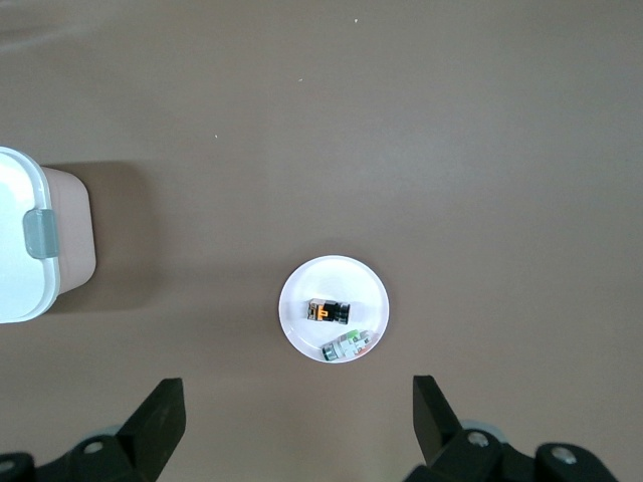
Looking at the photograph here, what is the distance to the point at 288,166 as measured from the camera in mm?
646

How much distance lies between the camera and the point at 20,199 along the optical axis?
50.5cm

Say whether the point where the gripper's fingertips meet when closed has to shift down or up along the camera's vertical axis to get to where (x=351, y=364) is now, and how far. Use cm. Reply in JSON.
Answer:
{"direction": "down", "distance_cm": 15.2}

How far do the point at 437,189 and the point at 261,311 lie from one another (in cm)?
36.2

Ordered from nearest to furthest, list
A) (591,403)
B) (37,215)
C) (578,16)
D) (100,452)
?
1. (100,452)
2. (37,215)
3. (578,16)
4. (591,403)

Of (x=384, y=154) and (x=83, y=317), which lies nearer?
(x=384, y=154)

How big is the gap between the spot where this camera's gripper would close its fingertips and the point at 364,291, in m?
0.50

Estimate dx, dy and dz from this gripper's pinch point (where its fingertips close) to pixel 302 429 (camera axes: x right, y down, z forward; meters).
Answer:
(-0.026, 0.273, 0.526)

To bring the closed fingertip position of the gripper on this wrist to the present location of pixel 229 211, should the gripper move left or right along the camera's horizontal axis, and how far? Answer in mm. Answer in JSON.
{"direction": "left", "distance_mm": 148}

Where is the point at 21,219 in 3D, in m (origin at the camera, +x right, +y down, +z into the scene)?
(-0.398, -0.031, 0.508)

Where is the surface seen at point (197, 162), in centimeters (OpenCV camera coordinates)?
(-21.1, -13.5, 65.0)

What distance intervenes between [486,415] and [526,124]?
1.643 feet

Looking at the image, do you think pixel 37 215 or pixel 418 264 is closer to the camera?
pixel 37 215

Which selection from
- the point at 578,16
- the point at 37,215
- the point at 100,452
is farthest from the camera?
the point at 578,16

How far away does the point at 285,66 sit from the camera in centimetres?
63.1

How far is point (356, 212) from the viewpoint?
0.65 meters

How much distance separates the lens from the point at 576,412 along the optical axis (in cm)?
67.1

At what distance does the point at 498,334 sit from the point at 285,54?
23.20 inches

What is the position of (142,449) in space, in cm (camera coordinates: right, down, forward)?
(-5.4, 6.2, 11.5)

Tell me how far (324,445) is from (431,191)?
0.48 m

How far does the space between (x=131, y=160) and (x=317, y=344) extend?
1.465 ft

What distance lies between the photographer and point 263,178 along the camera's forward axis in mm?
650

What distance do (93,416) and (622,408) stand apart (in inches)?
36.86

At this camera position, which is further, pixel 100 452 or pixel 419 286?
pixel 419 286

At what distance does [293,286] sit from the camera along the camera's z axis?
2.166ft

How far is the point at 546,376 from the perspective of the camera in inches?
26.25

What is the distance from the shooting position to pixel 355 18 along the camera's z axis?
62.0cm
